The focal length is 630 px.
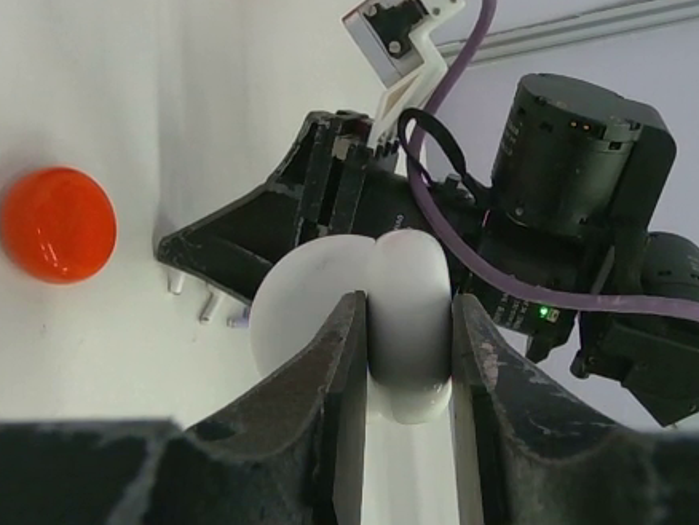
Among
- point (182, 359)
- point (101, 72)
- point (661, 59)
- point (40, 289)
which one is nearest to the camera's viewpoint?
point (40, 289)

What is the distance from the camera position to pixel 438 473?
75.4cm

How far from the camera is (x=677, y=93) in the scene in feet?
2.606

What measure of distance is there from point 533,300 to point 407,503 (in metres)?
0.449

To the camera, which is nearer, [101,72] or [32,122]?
[32,122]

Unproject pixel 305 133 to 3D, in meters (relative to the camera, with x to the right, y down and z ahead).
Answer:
(-0.019, -0.059, 0.282)

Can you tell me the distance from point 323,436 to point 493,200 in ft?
0.679

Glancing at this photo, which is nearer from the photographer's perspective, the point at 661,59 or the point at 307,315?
the point at 307,315

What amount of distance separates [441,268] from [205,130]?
282mm

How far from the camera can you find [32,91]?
0.915ft

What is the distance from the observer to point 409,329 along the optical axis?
139 millimetres

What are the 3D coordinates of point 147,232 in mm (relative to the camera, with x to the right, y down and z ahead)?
(-104, -16, 337)

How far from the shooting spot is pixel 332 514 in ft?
0.282

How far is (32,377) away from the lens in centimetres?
26.7

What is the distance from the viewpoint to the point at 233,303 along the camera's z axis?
1.318 feet

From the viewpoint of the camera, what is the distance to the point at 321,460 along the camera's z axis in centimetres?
7.4

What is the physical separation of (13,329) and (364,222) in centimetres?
14.8

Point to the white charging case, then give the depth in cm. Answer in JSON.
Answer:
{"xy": [311, 307], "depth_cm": 16.1}
